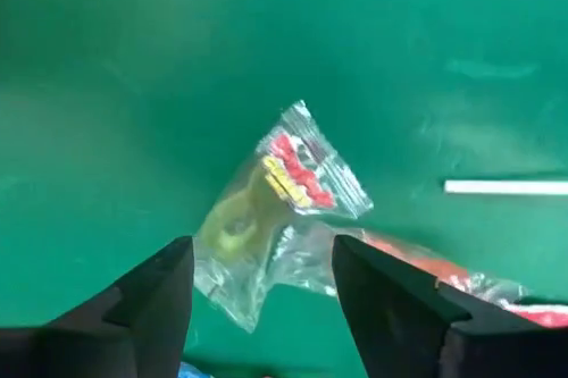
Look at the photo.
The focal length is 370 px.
Query: How far must the jaws travel forward to reach the level of the loose lollipop stick located at (517, 187), in millimeters? No need to be exact. Write numbers in words.
Result: seventeen millimetres
Query: Across and up/down, how far is the loose lollipop stick located at (517, 187) from where the TCP is pointing, in millimeters? No need to be exact. Write numbers in words.
Result: right: eighty-three millimetres / up: fourteen millimetres
